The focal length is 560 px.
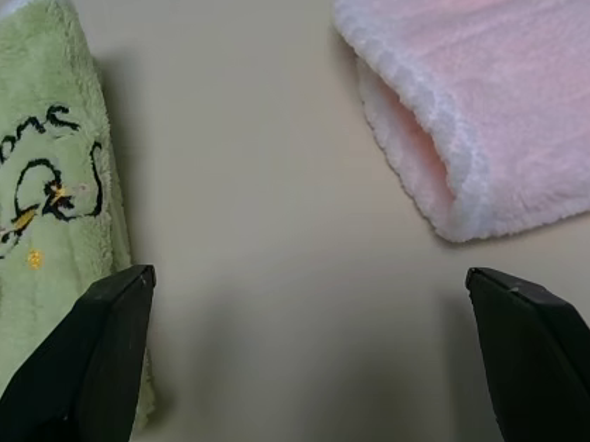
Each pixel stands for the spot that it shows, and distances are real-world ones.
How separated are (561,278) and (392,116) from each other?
7.0cm

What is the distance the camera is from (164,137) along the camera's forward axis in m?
0.217

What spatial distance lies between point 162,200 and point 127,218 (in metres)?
0.015

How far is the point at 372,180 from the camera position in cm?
18.4

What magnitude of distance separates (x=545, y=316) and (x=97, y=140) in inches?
5.67

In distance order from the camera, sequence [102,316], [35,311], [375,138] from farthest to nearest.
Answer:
[375,138] → [35,311] → [102,316]

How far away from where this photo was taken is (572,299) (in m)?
0.152

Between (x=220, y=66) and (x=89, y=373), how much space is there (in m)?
0.170

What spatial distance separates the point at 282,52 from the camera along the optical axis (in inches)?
8.69

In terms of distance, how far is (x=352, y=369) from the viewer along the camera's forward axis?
158 mm

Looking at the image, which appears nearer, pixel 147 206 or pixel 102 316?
pixel 102 316

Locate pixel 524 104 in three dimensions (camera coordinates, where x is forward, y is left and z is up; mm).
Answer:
(151, -60, 31)

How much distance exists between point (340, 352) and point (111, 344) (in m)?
0.084

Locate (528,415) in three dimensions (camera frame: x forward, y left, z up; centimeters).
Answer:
(9.3, -3.8, -3.2)

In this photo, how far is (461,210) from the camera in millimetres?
148

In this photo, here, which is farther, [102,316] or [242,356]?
[242,356]

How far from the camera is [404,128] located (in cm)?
17.7

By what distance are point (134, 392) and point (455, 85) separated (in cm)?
11.2

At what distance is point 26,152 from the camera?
0.575 feet

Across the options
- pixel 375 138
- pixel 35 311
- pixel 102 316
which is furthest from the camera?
pixel 375 138

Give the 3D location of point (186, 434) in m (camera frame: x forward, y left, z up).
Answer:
(0.160, 0.032, -0.062)

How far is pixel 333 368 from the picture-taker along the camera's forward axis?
0.159 m
